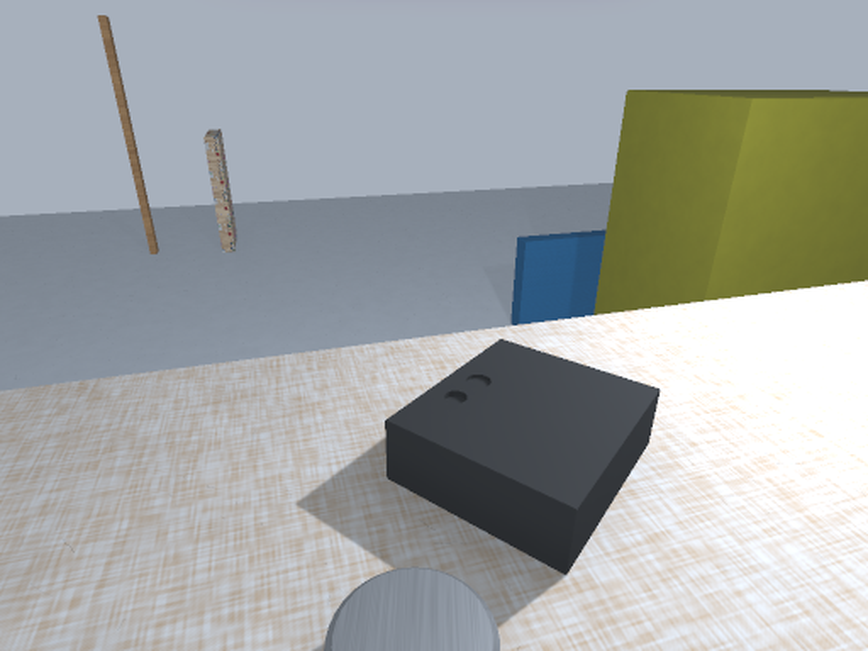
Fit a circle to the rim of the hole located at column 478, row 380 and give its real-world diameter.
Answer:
about 0.8 inches
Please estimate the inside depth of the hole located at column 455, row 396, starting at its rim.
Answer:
about 0.2 inches
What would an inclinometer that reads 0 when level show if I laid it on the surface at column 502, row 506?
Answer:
about 90°
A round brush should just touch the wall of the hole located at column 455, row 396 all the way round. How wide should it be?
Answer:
about 0.7 inches
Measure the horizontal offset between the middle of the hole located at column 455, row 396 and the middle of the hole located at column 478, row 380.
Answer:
about 1.2 inches
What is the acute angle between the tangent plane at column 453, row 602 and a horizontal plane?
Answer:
about 0°
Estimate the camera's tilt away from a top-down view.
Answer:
about 65°
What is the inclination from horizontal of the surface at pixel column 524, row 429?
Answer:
about 0°
